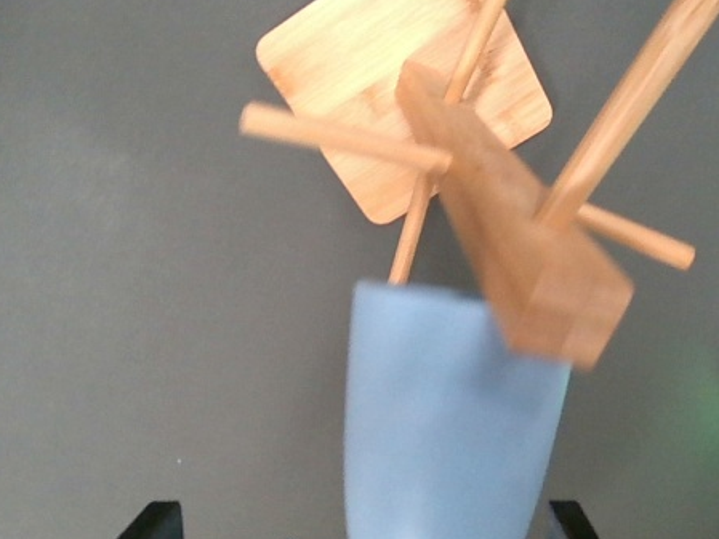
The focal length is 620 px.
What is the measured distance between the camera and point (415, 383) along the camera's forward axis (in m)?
0.188

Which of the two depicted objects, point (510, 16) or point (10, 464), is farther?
point (10, 464)

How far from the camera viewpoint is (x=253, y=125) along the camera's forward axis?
0.719 ft

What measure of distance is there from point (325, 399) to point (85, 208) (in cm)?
25.9

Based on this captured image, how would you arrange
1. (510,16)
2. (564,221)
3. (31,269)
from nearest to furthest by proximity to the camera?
(564,221) → (510,16) → (31,269)

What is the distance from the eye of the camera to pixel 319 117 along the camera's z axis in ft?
1.478

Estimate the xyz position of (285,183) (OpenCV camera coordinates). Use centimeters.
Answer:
(-5.6, -6.6, 48.4)

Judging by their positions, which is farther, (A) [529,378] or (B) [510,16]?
(B) [510,16]

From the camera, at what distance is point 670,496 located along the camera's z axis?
64.4 centimetres

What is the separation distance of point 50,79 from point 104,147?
5.6cm

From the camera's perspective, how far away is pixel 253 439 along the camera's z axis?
59.3cm

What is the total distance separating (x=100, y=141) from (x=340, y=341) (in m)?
0.246

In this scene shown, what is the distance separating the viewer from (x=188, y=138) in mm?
467

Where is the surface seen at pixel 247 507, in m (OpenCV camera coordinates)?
(-0.116, 0.247, 0.632)

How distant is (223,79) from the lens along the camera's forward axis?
0.449m

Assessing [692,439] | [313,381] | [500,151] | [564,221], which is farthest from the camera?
[692,439]

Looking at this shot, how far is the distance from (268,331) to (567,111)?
30.2 centimetres

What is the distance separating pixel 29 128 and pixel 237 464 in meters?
0.348

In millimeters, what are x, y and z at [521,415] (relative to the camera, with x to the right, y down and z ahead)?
(49, 45, 185)

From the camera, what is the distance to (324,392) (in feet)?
1.875

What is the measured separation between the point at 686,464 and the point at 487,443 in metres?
0.557

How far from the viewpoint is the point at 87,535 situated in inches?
25.27

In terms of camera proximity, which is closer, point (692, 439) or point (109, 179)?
point (109, 179)
